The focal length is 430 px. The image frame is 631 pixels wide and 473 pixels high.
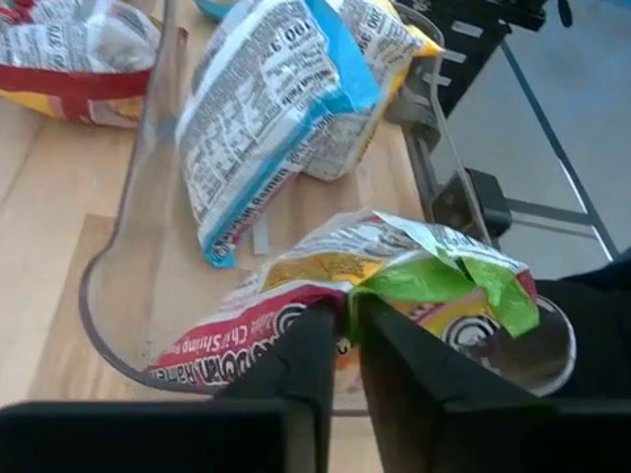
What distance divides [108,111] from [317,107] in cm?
15.7

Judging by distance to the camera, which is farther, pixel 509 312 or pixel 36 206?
pixel 36 206

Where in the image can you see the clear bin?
(132, 230)

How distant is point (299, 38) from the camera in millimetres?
182

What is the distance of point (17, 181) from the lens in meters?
0.245

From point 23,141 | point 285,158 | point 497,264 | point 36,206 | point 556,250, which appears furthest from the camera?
point 556,250

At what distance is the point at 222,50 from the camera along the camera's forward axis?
215 mm

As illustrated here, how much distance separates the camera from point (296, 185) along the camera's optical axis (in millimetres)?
310

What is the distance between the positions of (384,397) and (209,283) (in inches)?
7.08

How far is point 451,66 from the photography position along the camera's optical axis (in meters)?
0.670

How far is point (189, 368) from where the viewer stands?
0.117 m

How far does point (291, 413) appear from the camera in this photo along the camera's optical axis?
35 millimetres

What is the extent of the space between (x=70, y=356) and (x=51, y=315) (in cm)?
2.4

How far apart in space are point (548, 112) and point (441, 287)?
9.160 ft

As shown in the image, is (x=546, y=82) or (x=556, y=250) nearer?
(x=556, y=250)

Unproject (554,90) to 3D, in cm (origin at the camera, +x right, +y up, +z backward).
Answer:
(149.4, 91.8, -266.8)

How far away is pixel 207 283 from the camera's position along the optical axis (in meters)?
0.245

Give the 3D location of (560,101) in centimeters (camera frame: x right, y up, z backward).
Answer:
(149.2, 82.0, -259.2)
